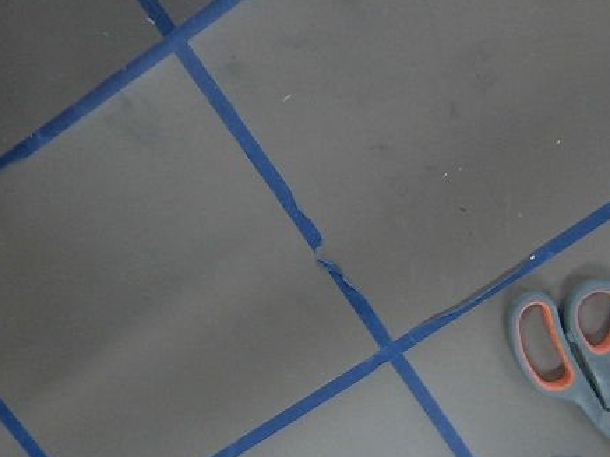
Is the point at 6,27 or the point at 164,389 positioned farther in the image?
the point at 164,389

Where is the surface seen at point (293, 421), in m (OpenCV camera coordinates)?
(-0.007, 0.128, 0.429)

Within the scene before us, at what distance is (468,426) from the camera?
0.429 m

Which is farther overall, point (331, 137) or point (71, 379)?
point (71, 379)

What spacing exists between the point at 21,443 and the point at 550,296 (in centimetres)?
36.3

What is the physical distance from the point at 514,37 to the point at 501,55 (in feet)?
0.041

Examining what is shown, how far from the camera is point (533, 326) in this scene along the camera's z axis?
0.419 meters

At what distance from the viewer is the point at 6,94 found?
39.3 cm

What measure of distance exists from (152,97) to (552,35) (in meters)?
0.241

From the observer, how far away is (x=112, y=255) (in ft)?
1.345

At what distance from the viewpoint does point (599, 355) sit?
412 mm

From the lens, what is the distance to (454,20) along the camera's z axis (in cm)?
38.5

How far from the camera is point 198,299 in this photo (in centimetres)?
41.5

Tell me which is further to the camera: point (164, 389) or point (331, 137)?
point (164, 389)

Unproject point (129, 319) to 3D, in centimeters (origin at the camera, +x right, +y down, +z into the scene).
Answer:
(-11.4, 5.9, 41.7)

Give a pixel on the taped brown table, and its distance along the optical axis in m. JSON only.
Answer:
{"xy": [268, 115], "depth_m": 0.395}

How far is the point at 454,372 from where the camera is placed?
0.423 m

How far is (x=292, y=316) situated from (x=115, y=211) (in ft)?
0.427
